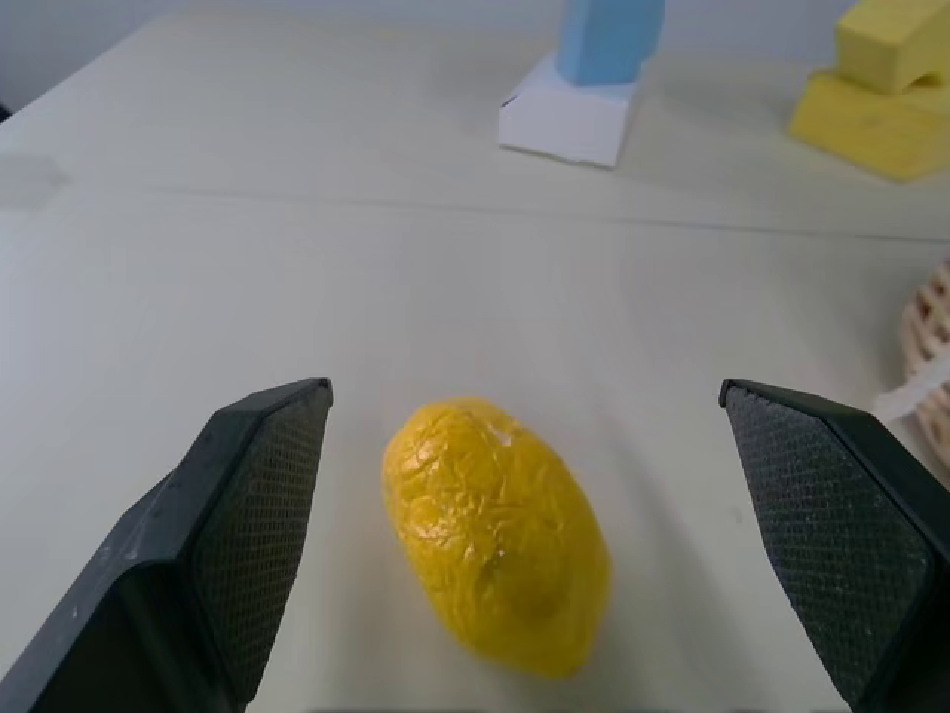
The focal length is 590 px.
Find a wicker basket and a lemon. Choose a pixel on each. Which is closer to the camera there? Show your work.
Wicker basket: at (925, 330), depth ~ 21.6 cm
Lemon: at (493, 519), depth ~ 13.2 cm
Depths: 13.2 < 21.6
Closer: lemon
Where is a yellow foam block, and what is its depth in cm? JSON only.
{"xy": [895, 137], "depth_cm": 40.3}
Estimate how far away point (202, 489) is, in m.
0.064
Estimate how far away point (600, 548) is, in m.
0.142
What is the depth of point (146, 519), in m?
0.061
